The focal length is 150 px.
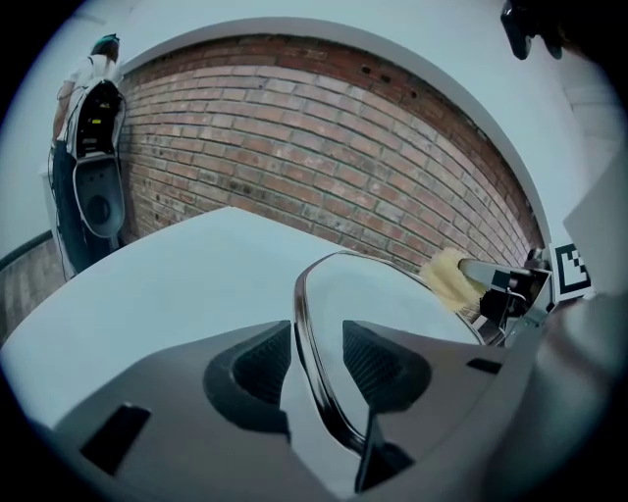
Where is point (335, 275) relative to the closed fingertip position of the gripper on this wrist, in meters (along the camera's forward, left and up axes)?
(0.183, -0.030, 0.002)

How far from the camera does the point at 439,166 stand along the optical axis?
423 mm

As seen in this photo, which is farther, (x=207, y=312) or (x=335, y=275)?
(x=335, y=275)

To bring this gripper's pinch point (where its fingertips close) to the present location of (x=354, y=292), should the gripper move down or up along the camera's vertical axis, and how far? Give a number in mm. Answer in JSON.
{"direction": "down", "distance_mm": 25}

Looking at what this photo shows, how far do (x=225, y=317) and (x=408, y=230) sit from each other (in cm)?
63.2

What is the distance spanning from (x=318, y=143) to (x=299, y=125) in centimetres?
9.1

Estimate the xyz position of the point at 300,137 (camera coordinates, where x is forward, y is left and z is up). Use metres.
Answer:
(0.431, 0.051, 0.380)

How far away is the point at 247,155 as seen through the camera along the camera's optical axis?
46.0cm

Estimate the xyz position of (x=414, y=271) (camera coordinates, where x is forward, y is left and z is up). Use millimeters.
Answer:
(606, -453, -99)

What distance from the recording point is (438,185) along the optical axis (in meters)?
0.453

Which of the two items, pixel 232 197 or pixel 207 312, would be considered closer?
pixel 207 312

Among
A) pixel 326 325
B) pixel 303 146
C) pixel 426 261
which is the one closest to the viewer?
pixel 326 325

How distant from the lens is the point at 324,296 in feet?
0.748

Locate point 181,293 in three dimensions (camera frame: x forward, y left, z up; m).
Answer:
(0.127, 0.149, -0.049)

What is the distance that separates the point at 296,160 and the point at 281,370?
0.547m

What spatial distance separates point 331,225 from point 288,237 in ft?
0.735

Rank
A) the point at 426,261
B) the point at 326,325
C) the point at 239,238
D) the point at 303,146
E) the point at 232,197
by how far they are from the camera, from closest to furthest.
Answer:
the point at 326,325, the point at 239,238, the point at 303,146, the point at 232,197, the point at 426,261

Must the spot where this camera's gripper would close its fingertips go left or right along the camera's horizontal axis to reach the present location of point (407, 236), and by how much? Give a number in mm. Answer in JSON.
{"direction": "right", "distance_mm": 364}

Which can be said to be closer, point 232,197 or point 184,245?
point 184,245

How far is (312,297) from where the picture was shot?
216mm

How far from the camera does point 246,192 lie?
1.691ft

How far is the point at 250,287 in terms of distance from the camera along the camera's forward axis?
0.604ft

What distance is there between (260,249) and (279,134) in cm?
42.7

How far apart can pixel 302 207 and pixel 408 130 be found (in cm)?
48.1

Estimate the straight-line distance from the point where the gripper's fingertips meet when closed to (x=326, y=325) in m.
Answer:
0.083

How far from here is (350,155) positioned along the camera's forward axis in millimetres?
446

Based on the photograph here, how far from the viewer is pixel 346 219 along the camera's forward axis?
1.757 ft
